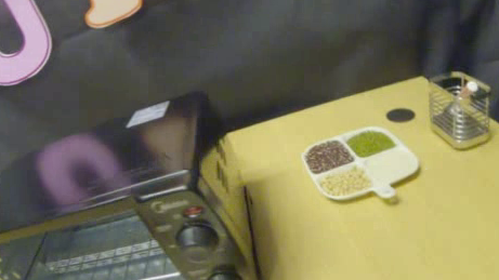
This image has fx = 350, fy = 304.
> Before I do anything, I need to know how wide the small divided dish at <355, 164> is. (Unit: millimetres)
about 169 mm
> Distance of the small divided dish at <355, 164> from the lens (millimetres)?
about 500 mm
